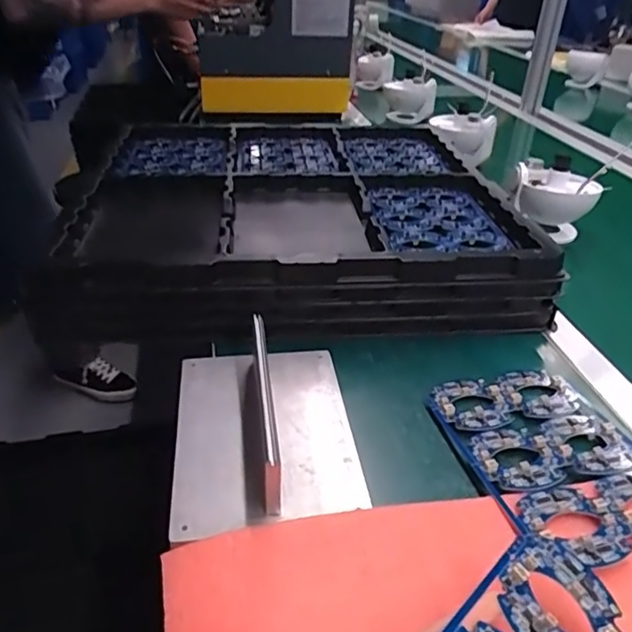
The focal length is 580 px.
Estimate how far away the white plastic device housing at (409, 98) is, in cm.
135.2
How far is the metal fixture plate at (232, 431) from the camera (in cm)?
46.7
